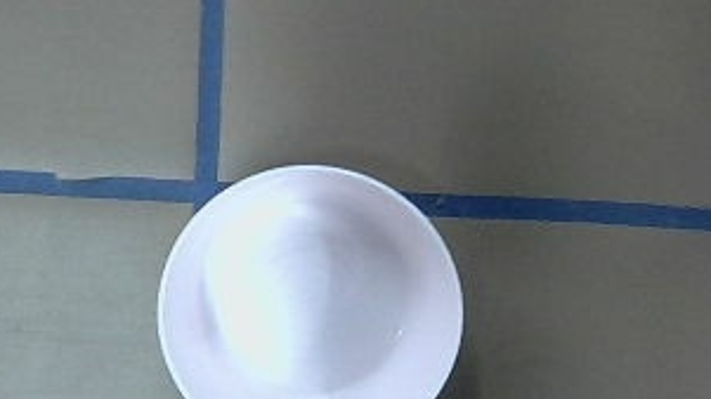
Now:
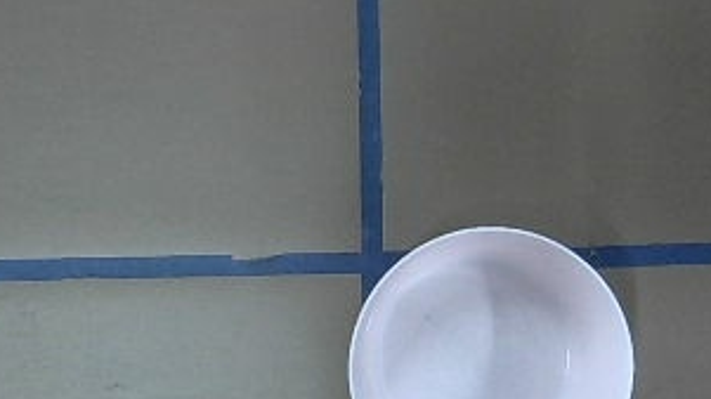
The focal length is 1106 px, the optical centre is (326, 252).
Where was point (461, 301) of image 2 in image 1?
[293, 240]
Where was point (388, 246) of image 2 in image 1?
[223, 177]
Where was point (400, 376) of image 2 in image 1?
[221, 314]
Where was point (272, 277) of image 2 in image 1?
[97, 199]
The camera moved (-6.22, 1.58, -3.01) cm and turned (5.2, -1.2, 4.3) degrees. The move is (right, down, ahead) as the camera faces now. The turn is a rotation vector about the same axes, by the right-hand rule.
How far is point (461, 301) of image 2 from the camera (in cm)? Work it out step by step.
Match in image 1: (293, 240)
Lens distortion: small
Without the rotation = (293, 240) rotated by (-5.2, 1.2, -4.3) degrees = (319, 342)
Shift in x = 319 - 461 = -142 px
Pixels from centre = 319 - 326 = -7 px
Depth = (focal length × move right - pixels from centre × move ahead) / shift = (1106 × (-6.22) - (-7) × (-3.01)) / (-142) = (-6879.32 - 21.07) / (-142) = -6900.39 / (-142) = 48.6 cm
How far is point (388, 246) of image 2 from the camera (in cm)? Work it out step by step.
Match in image 1: (223, 177)
Lens distortion: small
Without the rotation = (223, 177) rotated by (-5.2, 1.2, -4.3) degrees = (245, 284)
Shift in x = 245 - 388 = -143 px
Pixels from centre = 245 - 326 = -81 px
Depth = (focal length × move right - pixels from centre × move ahead) / shift = (1106 × (-6.22) - (-81) × (-3.01)) / (-143) = (-6879.32 - 243.81) / (-143) = -7123.13 / (-143) = 49.8 cm
